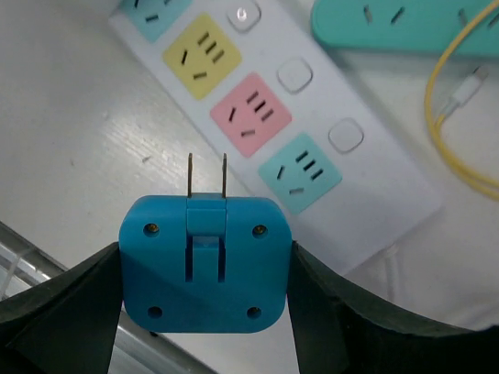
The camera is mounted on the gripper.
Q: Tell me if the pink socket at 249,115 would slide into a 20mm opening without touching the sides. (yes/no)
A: No.
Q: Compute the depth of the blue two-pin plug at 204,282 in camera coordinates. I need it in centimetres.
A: It's 14cm away.
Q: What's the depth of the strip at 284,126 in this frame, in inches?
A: Close to 8in.
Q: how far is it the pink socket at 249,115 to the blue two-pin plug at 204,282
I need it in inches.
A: roughly 4in
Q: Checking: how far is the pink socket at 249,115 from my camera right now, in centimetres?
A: Its depth is about 20cm.
